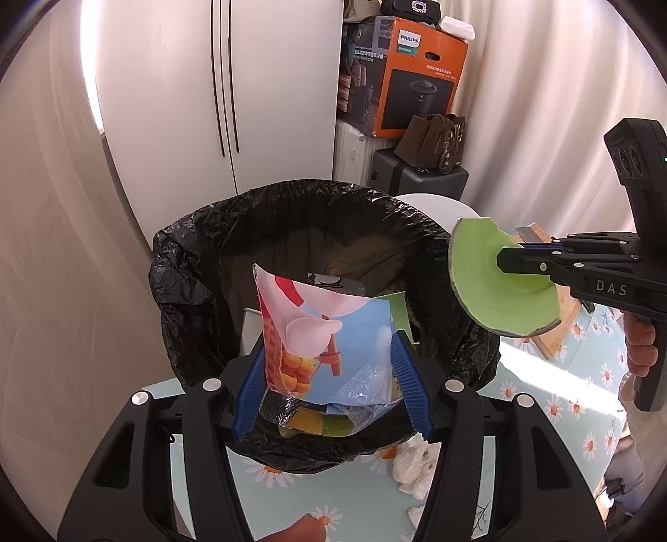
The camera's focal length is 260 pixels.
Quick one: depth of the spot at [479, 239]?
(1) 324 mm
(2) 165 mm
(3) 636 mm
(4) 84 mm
(2)
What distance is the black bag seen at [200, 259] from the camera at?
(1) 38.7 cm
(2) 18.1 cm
(2)
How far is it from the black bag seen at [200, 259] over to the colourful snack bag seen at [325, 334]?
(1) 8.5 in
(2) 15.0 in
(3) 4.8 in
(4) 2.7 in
(3)
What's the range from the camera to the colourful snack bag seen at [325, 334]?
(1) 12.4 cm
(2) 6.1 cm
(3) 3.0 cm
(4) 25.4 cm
(1)
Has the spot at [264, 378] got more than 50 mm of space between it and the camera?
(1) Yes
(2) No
(1)
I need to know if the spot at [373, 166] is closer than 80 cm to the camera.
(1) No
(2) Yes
(1)
